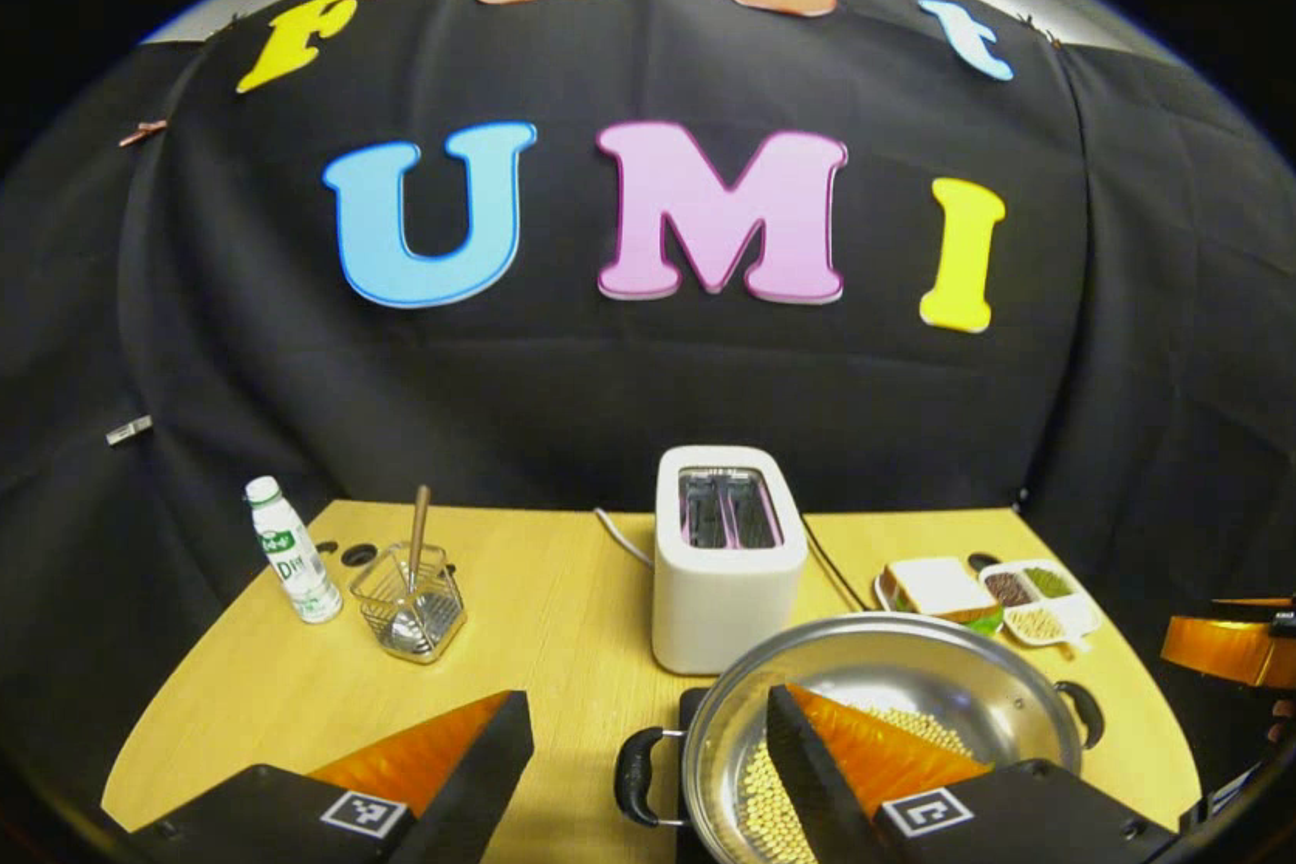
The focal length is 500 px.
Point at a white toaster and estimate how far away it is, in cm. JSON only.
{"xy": [728, 556], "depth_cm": 36.6}
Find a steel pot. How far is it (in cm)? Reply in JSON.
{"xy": [897, 661], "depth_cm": 32.3}
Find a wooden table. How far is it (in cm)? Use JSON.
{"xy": [324, 696], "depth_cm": 36.7}
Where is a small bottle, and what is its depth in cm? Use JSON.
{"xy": [290, 572], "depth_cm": 42.6}
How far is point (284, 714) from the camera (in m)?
0.329
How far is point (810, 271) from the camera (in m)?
0.656
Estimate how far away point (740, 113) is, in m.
0.527
